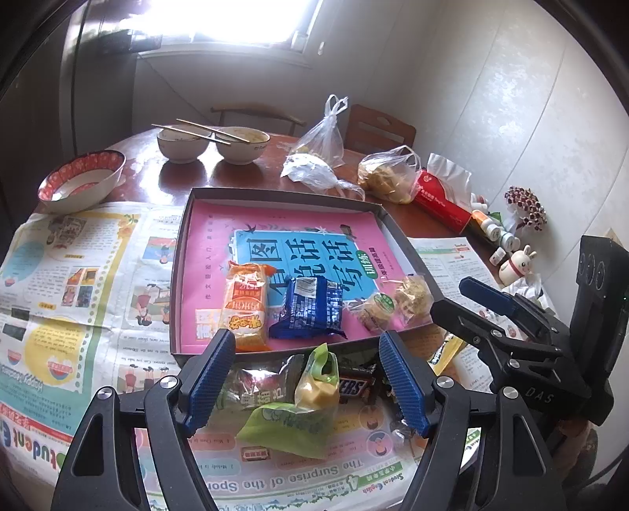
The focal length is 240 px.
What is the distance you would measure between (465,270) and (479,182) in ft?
2.294

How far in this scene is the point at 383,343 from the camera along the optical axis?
108 millimetres

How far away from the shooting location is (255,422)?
139 millimetres

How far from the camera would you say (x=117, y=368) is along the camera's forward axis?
147mm

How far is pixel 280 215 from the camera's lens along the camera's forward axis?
13.33 inches

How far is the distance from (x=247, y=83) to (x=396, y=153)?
0.954 m

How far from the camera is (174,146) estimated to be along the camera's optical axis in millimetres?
349

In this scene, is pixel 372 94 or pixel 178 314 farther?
pixel 372 94

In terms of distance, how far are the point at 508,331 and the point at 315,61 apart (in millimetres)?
1373

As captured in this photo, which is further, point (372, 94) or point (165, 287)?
point (372, 94)

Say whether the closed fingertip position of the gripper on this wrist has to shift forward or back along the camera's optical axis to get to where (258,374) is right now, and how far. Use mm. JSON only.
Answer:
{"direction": "forward", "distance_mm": 29}

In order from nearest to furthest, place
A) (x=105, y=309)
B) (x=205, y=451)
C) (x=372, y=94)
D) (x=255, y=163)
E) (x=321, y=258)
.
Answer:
(x=205, y=451)
(x=105, y=309)
(x=321, y=258)
(x=255, y=163)
(x=372, y=94)

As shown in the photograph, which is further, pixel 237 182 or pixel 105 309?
pixel 237 182

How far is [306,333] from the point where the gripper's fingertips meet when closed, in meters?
0.087

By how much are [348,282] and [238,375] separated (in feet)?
0.573

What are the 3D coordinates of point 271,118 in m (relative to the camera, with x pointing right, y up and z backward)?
(-0.201, 0.794, -1.090)

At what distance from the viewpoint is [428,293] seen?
10.21 inches

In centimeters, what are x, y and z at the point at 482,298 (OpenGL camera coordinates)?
(15.7, -2.7, -18.0)

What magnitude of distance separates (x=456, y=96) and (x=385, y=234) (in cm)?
109.9

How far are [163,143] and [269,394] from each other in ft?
1.436

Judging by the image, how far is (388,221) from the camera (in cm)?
37.8

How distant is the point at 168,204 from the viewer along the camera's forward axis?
0.307 m

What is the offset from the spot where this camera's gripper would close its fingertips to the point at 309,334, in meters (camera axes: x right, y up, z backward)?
(0.000, -0.024, -0.085)

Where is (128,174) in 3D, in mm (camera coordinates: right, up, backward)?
(-336, 177, -332)

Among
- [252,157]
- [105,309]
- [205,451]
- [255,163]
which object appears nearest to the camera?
[205,451]

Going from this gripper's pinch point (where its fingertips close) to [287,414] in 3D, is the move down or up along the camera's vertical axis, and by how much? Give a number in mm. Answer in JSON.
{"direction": "down", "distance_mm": 72}

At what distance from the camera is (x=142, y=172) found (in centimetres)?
34.6
